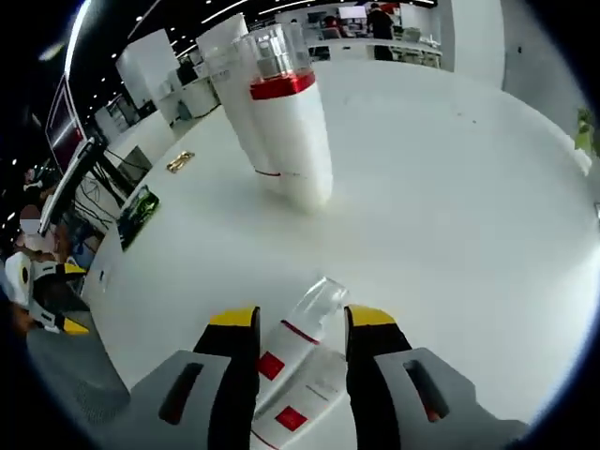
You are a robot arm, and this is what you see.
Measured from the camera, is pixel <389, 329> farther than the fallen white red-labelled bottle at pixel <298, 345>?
no
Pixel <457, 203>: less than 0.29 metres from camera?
yes
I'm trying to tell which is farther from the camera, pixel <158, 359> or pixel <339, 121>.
pixel <339, 121>
